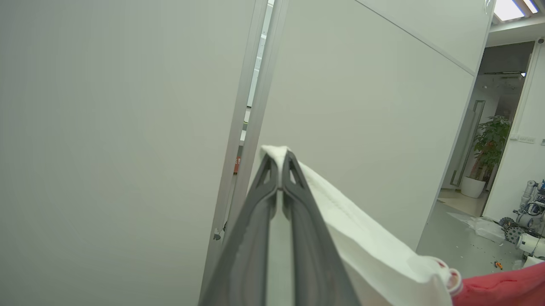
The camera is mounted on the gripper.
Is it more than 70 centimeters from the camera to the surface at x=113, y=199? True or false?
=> false
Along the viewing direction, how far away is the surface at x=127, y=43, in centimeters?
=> It's roughly 42.9 centimeters from the lens.
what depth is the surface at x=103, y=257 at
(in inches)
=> Estimated at 19.3 inches.
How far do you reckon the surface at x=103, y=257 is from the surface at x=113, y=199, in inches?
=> Around 6.2 inches.
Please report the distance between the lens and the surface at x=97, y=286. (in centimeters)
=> The surface at x=97, y=286 sits about 50.0 centimeters away.
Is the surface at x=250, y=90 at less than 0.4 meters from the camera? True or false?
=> false
